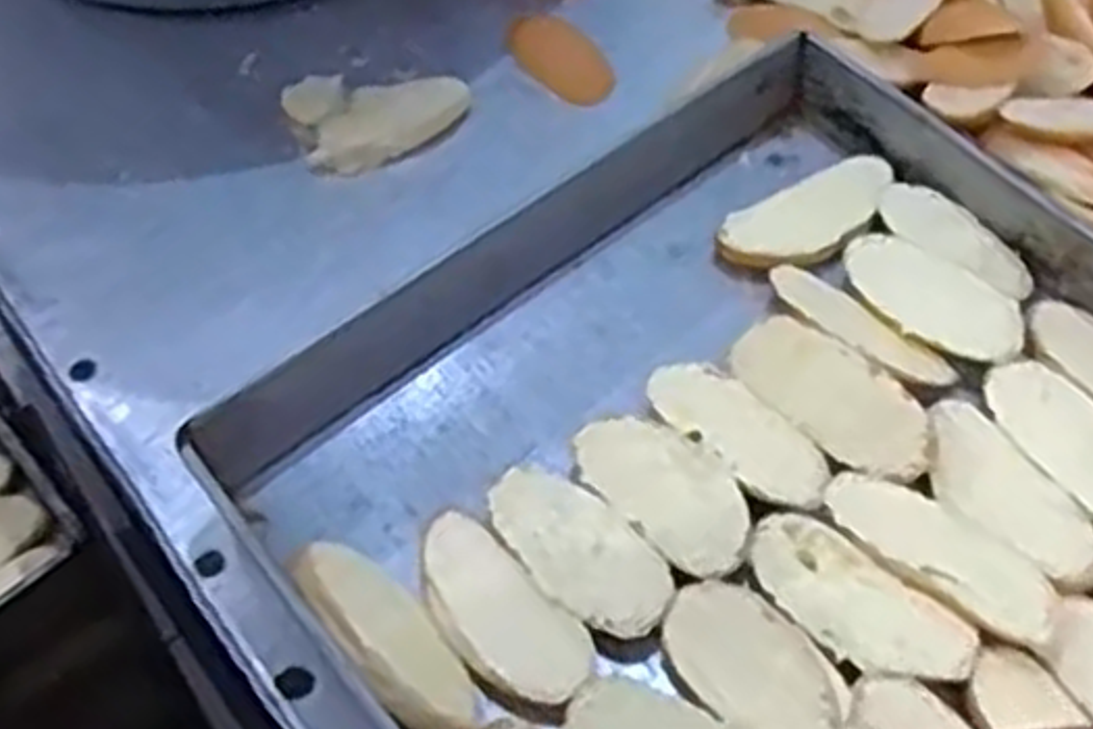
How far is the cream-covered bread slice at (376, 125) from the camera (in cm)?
71.0
